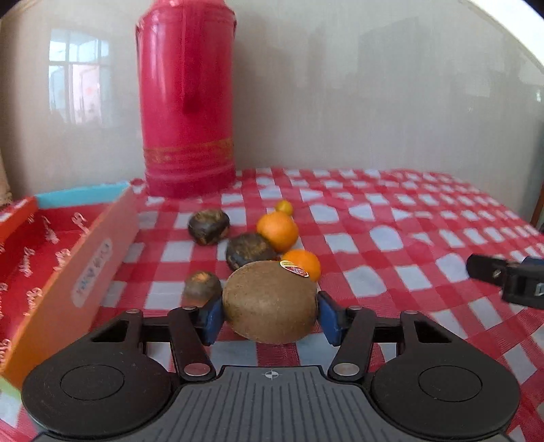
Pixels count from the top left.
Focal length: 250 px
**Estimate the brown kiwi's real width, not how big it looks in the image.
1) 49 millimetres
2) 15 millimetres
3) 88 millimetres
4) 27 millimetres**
1) 49 millimetres

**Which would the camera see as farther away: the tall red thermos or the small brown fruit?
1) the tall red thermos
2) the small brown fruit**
1) the tall red thermos

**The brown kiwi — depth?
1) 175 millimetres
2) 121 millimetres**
2) 121 millimetres

